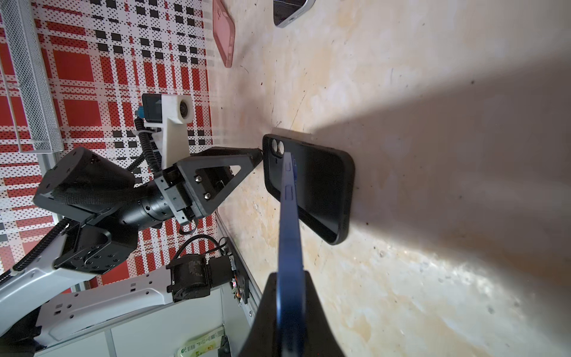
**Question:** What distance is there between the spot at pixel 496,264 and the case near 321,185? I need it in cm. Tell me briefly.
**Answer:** 11.1 centimetres

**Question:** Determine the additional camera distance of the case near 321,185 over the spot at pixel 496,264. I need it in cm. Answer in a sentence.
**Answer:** The gap is 9.0 centimetres.

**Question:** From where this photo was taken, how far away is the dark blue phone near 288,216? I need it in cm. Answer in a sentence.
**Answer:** The dark blue phone near 288,216 sits about 8.2 centimetres away.

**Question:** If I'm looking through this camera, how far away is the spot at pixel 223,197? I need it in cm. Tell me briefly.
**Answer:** Looks like 24.0 centimetres.

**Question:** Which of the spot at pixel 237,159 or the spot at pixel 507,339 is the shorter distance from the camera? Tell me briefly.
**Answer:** the spot at pixel 507,339

